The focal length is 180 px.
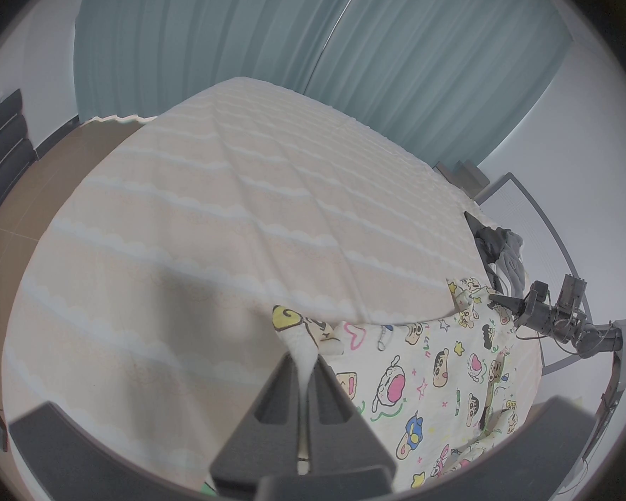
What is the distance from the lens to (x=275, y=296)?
16.2 centimetres

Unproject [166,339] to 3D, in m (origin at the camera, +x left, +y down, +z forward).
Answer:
(0.111, 0.067, 0.105)

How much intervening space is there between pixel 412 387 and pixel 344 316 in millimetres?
117

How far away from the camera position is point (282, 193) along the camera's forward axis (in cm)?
24.8

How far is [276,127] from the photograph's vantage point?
37.6 cm

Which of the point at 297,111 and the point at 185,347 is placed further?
the point at 297,111

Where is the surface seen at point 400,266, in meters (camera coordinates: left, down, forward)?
(-0.140, 0.024, 0.277)

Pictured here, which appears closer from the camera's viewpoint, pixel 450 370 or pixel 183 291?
pixel 183 291

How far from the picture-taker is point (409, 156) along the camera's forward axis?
90.1 centimetres

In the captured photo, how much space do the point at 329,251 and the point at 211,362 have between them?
0.554 ft

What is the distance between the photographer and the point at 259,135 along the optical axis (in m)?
0.322

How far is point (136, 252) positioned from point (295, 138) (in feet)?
1.248

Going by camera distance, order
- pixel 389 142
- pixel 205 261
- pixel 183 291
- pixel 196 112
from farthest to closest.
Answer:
pixel 389 142 > pixel 196 112 > pixel 205 261 > pixel 183 291

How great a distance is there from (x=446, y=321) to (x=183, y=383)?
31.4 cm

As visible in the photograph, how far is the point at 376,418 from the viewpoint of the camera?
0.128 metres

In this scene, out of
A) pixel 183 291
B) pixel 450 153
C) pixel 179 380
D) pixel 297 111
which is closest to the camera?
pixel 179 380

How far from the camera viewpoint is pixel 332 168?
36.0 centimetres

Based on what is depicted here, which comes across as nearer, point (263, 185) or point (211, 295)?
point (211, 295)

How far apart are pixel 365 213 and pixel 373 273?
12.3cm

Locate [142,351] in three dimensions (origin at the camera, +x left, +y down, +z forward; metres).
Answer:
(0.126, 0.074, 0.091)

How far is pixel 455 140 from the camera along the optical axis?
1.182 meters

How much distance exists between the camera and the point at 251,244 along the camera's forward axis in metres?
0.182

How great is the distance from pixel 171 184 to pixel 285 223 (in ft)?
0.498
